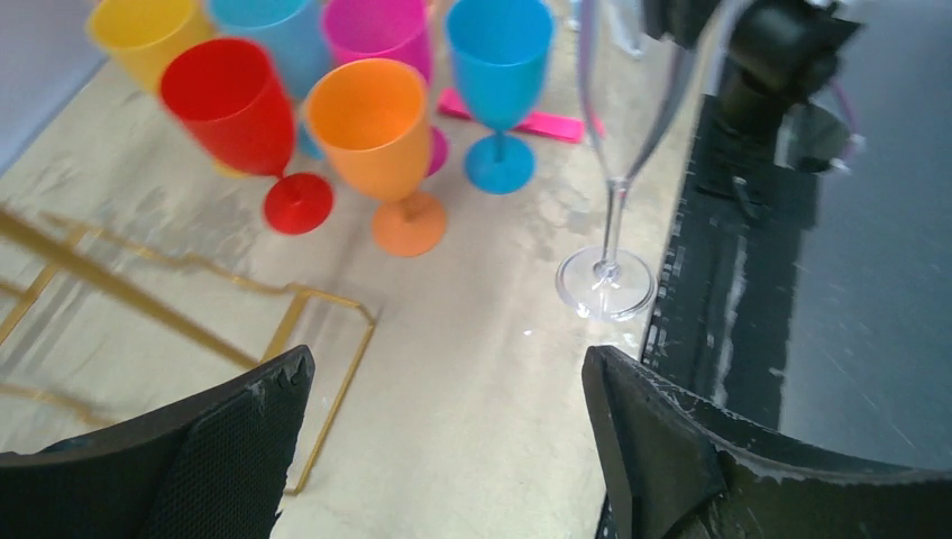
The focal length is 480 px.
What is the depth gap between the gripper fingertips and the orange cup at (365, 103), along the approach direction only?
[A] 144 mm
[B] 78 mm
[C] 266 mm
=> [C] 266 mm
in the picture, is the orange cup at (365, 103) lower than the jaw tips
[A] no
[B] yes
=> [A] no
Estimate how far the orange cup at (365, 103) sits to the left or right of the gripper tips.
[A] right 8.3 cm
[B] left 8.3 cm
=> [B] left 8.3 cm
